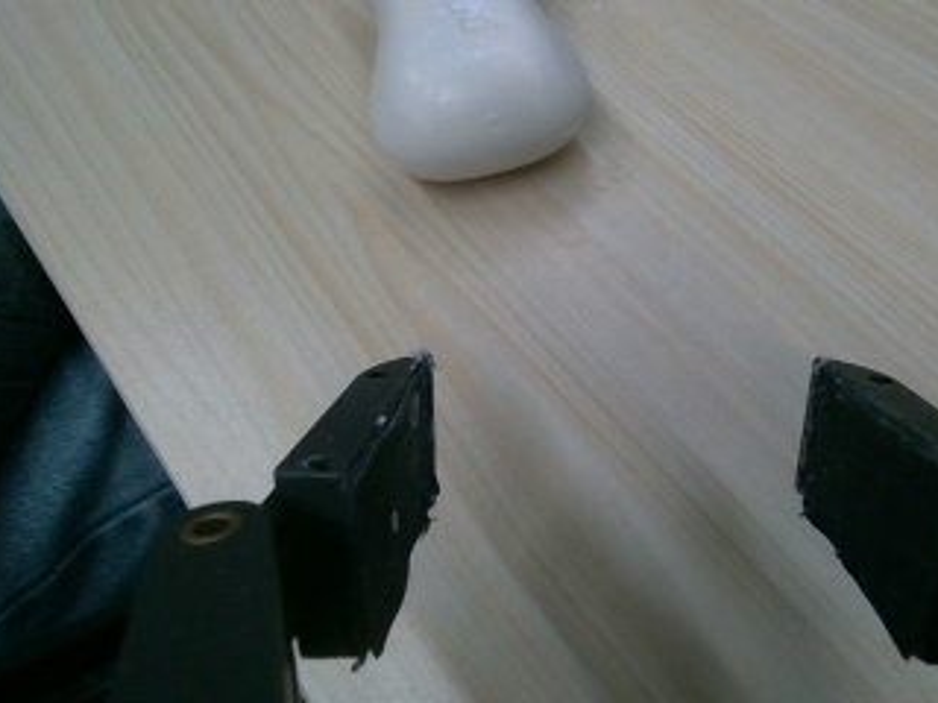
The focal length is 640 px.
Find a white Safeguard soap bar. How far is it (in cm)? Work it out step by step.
Position in the image: (482, 89)
Edge pixels: (373, 90), (587, 90)
Size in pixels = 587 - 373 = 214 px
True size ~ 4.8 cm
Depth = focal length * true size / size in pixels = 640 * 4.8 / 214 = 14.4 cm
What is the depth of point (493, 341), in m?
0.145
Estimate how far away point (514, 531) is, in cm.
13.0
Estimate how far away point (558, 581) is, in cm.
12.6
